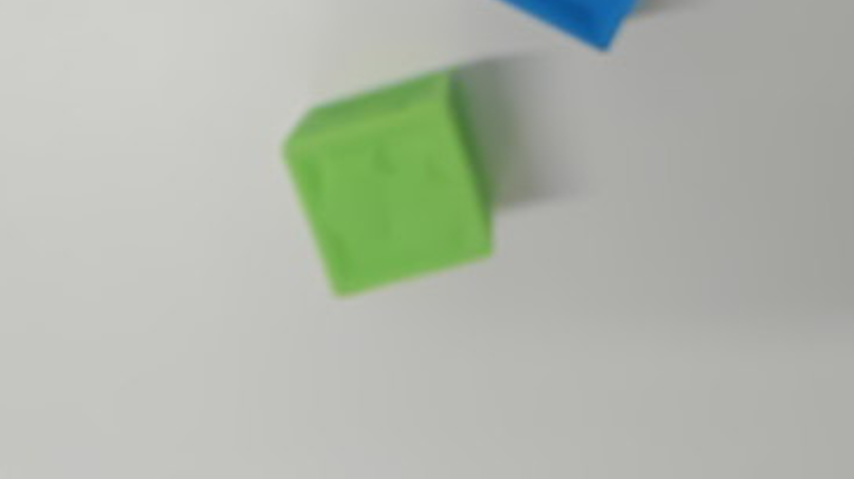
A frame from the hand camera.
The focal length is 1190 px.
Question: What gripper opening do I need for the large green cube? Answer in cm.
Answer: 5.7

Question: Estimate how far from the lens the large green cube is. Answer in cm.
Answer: 37.5

